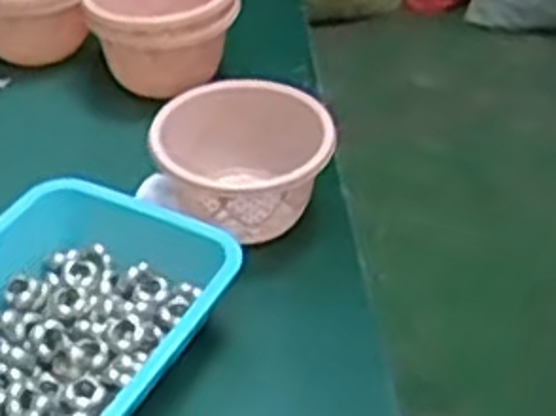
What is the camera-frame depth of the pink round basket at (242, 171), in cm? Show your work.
Edge pixels: (147, 142), (337, 142)
Physical size parallel to the image plane ≈ 16.1 cm
Size in pixels = 337 − 147 = 190 px
Focal length ≈ 1070 px
Distance = focal length × physical size / size in pixels = 1070 × 16.1 / 190 = 90.7 cm
